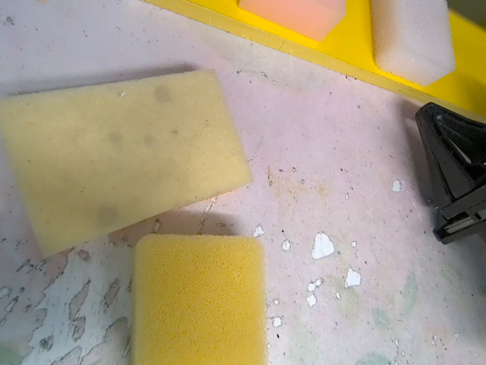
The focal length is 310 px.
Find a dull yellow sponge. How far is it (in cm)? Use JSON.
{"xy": [198, 338], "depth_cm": 15.5}
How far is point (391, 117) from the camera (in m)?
0.284
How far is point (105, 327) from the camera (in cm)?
16.2
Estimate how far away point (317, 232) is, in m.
0.228
